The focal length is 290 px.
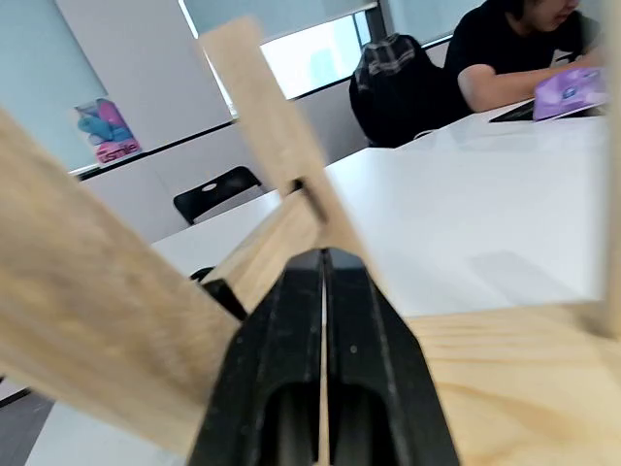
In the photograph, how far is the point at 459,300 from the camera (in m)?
0.236

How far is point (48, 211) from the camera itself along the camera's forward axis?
0.075 metres

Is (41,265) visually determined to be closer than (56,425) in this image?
Yes

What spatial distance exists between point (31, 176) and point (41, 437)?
319 millimetres

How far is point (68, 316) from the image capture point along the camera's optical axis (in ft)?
0.258

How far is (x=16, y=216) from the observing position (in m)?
0.070

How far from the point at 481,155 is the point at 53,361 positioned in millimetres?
592

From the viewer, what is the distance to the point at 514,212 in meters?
0.325

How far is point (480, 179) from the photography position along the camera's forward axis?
43.0 centimetres

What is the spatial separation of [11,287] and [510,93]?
0.995m

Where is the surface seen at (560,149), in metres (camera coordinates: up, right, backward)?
(0.144, 0.360, -0.431)

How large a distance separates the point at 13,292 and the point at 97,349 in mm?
25

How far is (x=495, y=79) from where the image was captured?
31.23 inches

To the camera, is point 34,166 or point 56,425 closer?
point 34,166

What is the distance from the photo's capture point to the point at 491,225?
31.7 centimetres

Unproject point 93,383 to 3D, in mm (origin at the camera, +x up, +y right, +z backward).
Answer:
(-42, -68, -90)

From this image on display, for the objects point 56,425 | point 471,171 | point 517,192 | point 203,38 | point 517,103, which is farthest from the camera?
point 517,103

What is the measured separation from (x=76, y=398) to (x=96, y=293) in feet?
0.140

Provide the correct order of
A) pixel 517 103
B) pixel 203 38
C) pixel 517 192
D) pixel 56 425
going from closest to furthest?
pixel 203 38, pixel 56 425, pixel 517 192, pixel 517 103

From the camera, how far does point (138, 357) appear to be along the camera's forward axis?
86 mm

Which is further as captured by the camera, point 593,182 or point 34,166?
point 593,182

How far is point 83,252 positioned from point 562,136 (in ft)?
2.061

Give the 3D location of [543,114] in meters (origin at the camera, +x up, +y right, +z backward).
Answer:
(0.266, 0.458, -0.587)
